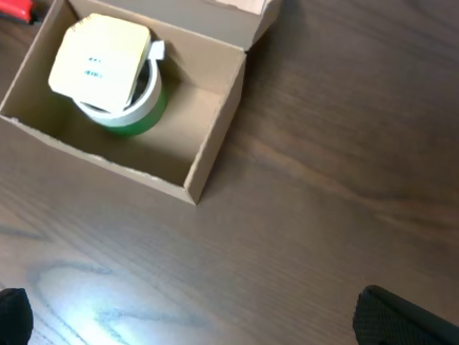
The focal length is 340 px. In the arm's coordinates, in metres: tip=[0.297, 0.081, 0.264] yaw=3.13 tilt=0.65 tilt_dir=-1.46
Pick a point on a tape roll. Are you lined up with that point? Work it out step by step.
Tape roll: pixel (128, 121)
Spot straight below the gripper: (213, 276)
Gap right in the image ~ -0.082 m
Gap up in the image ~ 0.148 m
Image right, in the arm's axes = (cos(yaw), sin(yaw)) = (cos(3.13), sin(3.13)) = (-1.000, 0.012)
Image up, in the arm's axes = (-sin(yaw), cos(yaw)) = (-0.012, -1.000)
Move = gap right * image right + gap up * image up = -0.082 * (-1.000, 0.012) + 0.148 * (-0.012, -1.000) = (0.080, -0.149) m
Target = tip + move = (0.297, 0.081) + (0.080, -0.149) = (0.377, -0.068) m
Distance to move = sqrt(0.080**2 + (-0.149)**2) = 0.169 m
Lined up (within 0.02 m)? 0.169 >= 0.02, so no
